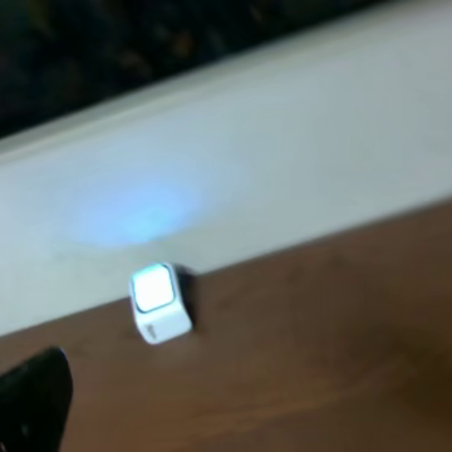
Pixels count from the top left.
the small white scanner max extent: 0.142 m.
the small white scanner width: 0.093 m.
